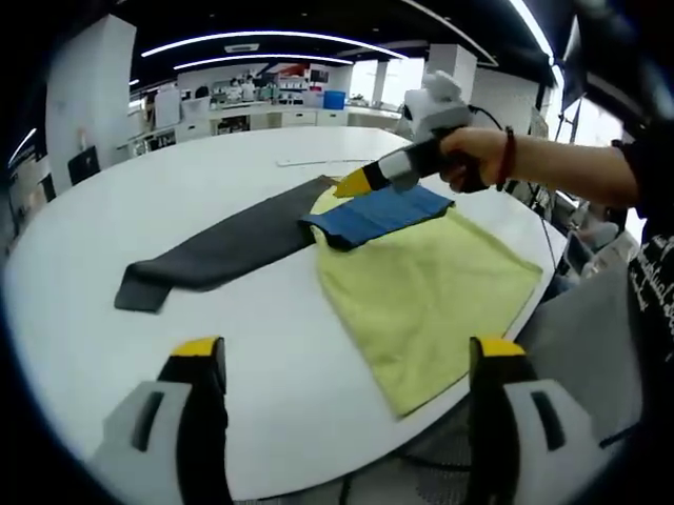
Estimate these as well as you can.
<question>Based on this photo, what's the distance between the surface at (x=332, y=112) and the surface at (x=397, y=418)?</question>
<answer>That's roughly 269.3 cm.</answer>
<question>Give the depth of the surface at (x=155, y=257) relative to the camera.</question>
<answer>Maybe 23.5 cm.</answer>
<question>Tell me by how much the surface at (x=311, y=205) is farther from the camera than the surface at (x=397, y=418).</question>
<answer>The surface at (x=311, y=205) is farther by 23.7 cm.</answer>
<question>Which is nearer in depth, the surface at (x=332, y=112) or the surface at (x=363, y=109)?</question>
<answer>the surface at (x=332, y=112)</answer>
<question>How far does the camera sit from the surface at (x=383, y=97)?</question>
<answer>Approximately 468.3 cm.</answer>
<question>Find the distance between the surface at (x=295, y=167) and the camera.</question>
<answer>Looks like 52.2 cm.</answer>
